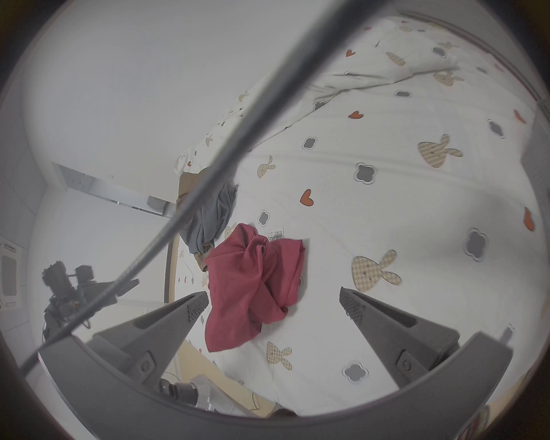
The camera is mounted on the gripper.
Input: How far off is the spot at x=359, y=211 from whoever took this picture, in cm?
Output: 25.3 centimetres from the camera.
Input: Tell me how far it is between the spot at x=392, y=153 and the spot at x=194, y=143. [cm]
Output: They're about 138.0 centimetres apart.
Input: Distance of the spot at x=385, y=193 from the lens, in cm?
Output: 22.6 centimetres or so.
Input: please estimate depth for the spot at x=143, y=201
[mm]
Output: The depth is 3772 millimetres.
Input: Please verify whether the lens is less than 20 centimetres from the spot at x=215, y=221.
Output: No.
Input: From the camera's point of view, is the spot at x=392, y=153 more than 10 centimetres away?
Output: Yes.
